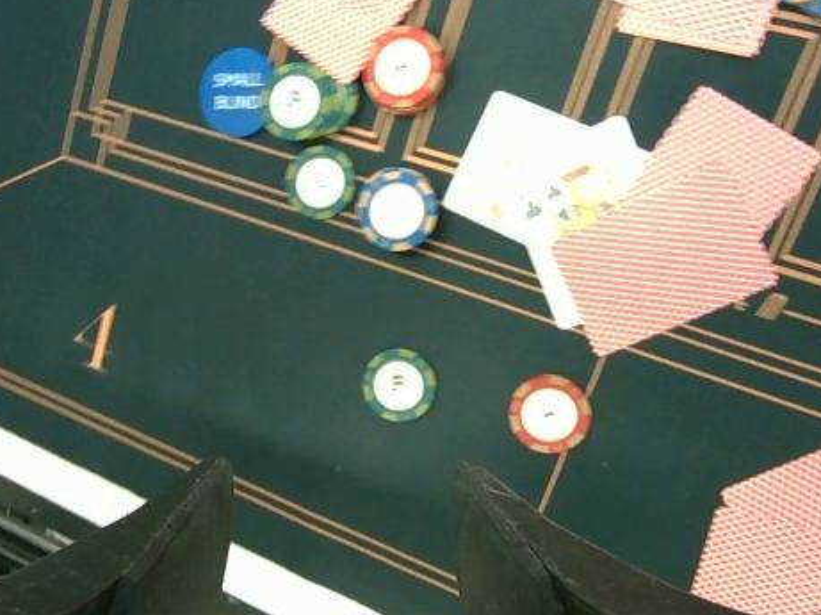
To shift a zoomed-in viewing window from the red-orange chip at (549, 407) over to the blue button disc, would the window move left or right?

left

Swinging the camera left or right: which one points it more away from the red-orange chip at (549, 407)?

left

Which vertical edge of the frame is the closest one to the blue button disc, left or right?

left

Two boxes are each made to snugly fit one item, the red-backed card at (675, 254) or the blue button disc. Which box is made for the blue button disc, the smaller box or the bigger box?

the smaller box

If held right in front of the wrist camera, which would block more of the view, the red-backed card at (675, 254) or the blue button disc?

the red-backed card

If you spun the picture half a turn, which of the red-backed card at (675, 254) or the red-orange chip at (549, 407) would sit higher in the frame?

the red-orange chip

